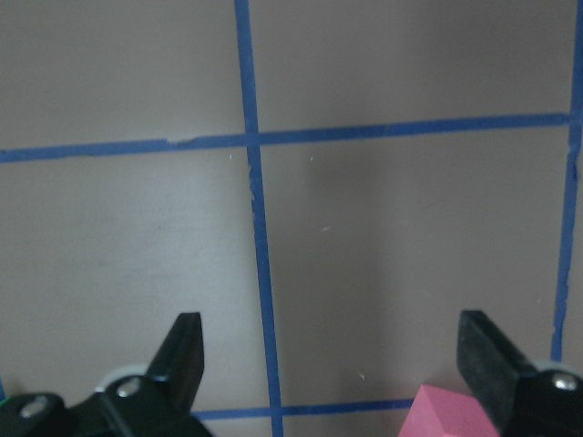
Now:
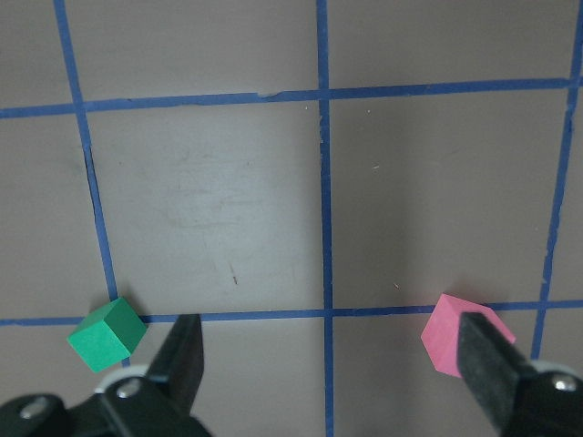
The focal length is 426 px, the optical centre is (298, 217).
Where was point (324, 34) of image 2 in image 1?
[248, 61]
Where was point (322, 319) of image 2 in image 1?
[268, 419]
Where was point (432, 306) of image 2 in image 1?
[409, 400]
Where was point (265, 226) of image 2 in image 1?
[187, 305]
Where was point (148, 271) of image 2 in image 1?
[41, 365]
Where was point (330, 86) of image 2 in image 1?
[260, 130]
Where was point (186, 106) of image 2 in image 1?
[74, 156]
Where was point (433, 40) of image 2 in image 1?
[390, 66]
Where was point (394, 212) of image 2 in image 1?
[353, 285]
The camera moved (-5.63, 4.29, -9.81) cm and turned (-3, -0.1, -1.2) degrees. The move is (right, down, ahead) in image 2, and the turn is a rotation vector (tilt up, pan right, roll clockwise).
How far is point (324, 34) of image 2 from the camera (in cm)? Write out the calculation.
Match in image 1: (248, 61)
Lens distortion: small
Without the rotation = (248, 61) rotated by (3, 0.1, 1.2) degrees = (251, 34)
Shift in x = 251 − 324 = -73 px
Pixels from centre = 251 − 298 = -47 px
Depth = (focal length × move right − pixels from centre × move ahead) / shift = (426 × (-5.63) − (-47) × (-9.81)) / (-73) = (-2398.38 − 461.07) / (-73) = -2859.45 / (-73) = 39.2 cm
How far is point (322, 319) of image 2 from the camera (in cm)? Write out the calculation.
Match in image 1: (268, 419)
Lens distortion: small
Without the rotation = (268, 419) rotated by (3, 0.1, 1.2) degrees = (266, 392)
Shift in y = 392 − 319 = 73 px
Pixels from centre = 392 − 217 = 175 px
Depth = (focal length × move down − pixels from centre × move ahead) / shift = (426 × 4.29 − 175 × (-9.81)) / 73 = (1827.54 − (-1716.75)) / 73 = 3544.29 / 73 = 48.6 cm
